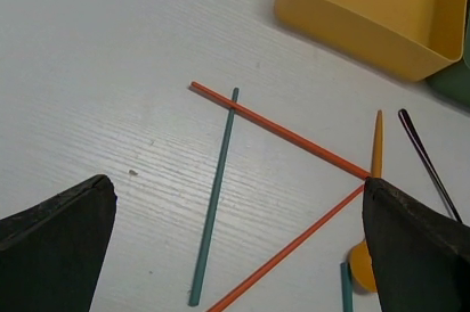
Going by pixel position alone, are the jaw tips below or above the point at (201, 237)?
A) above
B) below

A)

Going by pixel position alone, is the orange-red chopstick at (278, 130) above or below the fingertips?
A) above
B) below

A)

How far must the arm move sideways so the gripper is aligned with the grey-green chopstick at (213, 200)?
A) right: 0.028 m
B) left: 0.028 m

B)

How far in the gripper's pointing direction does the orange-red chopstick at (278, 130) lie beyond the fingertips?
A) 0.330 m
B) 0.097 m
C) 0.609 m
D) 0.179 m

D)

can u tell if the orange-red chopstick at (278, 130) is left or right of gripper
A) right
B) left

A)

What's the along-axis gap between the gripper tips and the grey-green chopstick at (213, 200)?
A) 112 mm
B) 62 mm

A)

